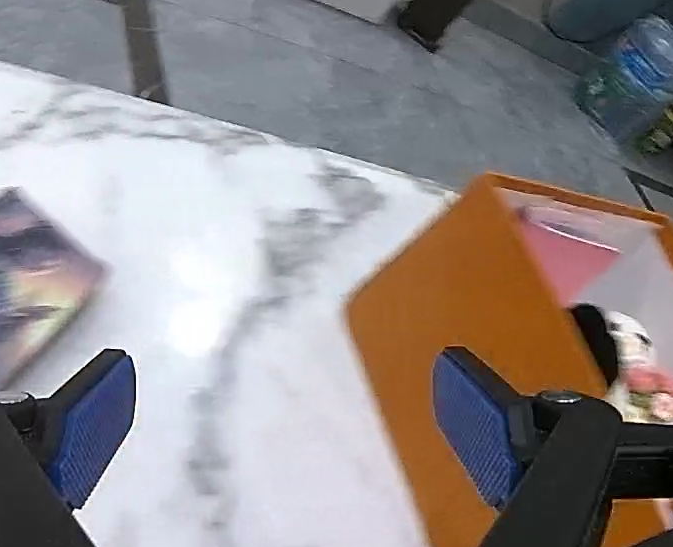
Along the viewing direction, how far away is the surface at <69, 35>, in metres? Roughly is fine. Roughly 1.03 m.
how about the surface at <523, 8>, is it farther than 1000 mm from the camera Yes
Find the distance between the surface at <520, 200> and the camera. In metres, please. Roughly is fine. Looks like 0.37 m.
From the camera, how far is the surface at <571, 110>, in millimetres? Roughly 2204 mm from the viewpoint.
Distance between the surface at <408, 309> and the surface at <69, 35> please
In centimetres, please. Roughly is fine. 88 cm or so.
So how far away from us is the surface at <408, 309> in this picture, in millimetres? Its depth is about 370 mm.
